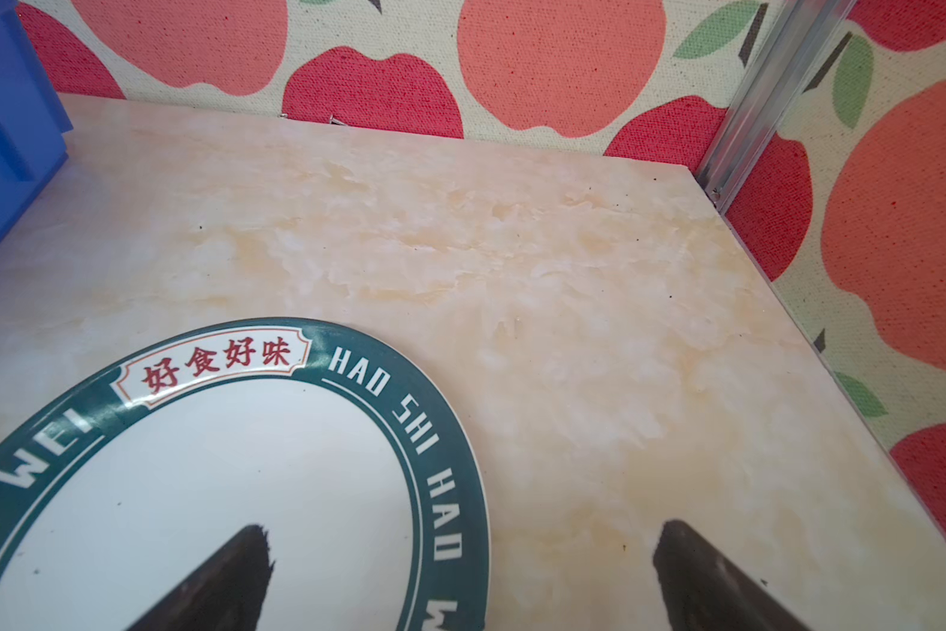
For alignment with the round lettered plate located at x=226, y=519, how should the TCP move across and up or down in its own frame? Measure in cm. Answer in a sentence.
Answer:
Go 9.0 centimeters to the left and 4.8 centimeters down.
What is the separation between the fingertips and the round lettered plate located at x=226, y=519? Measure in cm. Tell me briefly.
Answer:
About 11.1 centimeters.
